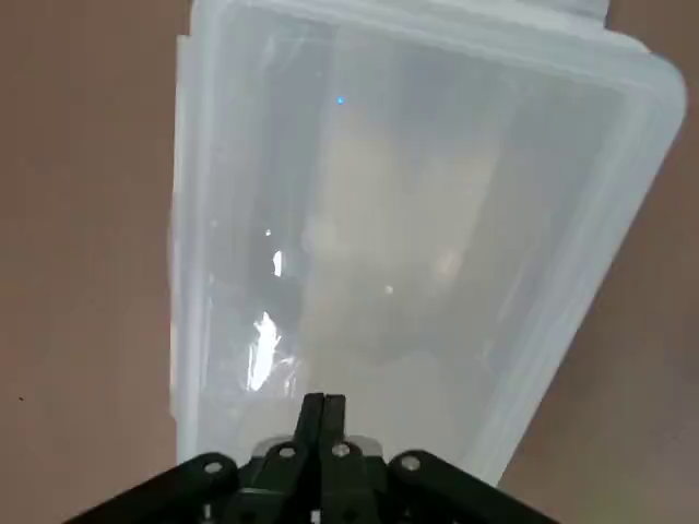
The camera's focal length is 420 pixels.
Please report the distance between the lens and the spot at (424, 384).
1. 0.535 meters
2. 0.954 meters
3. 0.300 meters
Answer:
3
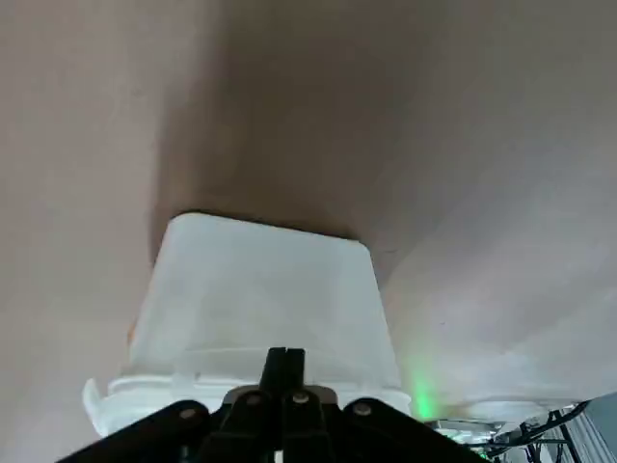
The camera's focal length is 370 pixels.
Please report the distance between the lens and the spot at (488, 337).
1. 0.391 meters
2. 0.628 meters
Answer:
1
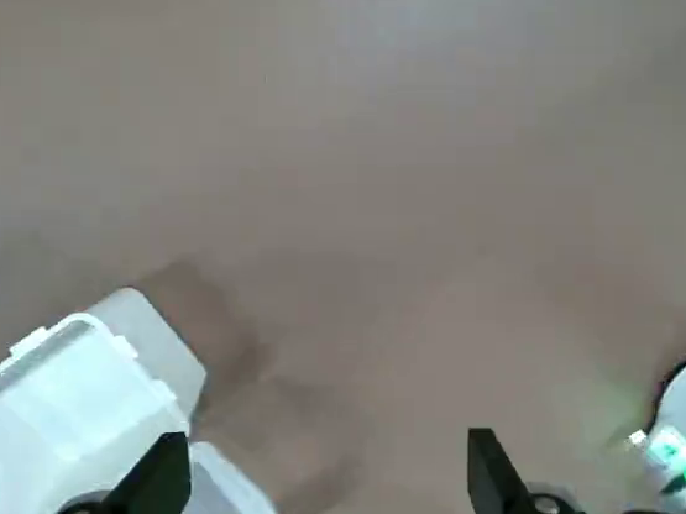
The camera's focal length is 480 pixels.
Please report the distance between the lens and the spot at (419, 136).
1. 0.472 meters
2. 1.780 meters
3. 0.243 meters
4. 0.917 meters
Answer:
1
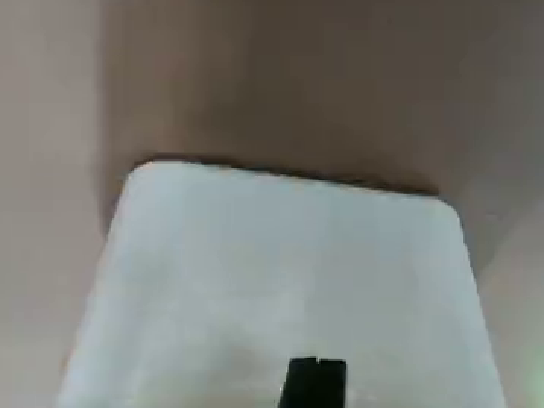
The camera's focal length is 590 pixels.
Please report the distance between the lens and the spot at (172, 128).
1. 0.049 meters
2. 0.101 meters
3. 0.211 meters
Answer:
3
